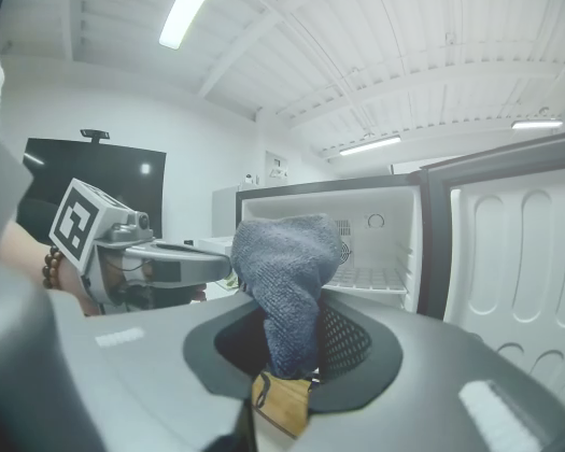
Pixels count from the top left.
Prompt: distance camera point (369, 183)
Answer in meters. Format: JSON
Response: {"answer_m": 0.25}

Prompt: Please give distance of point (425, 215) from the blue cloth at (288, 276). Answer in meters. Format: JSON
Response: {"answer_m": 0.21}

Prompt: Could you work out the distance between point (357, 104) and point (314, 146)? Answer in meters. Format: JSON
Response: {"answer_m": 1.81}

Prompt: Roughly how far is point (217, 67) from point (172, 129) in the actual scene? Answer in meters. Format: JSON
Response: {"answer_m": 0.85}

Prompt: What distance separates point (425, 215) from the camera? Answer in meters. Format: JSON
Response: {"answer_m": 0.17}

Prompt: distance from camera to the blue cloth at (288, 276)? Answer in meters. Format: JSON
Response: {"answer_m": 0.08}

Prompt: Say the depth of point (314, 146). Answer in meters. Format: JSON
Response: {"answer_m": 3.49}

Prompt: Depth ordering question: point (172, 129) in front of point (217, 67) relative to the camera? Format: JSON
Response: {"answer": false}

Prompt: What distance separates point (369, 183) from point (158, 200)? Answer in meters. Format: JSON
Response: {"answer_m": 1.49}

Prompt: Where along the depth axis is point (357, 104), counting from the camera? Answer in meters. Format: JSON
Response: {"answer_m": 1.71}

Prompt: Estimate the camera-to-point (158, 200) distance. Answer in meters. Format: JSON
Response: {"answer_m": 1.17}

